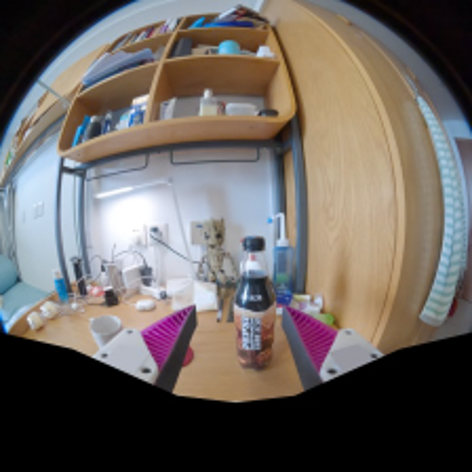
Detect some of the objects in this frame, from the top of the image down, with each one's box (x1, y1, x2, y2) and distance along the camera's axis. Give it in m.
- clear pump bottle: [198, 88, 219, 116]; 0.410 m
- blue plastic bottle: [268, 213, 295, 306]; 0.586 m
- wooden figurine: [198, 219, 238, 287]; 0.553 m
- dark soda bottle: [234, 236, 276, 369]; 0.245 m
- white computer mouse: [135, 299, 156, 310]; 0.487 m
- white mug: [91, 316, 122, 348]; 0.287 m

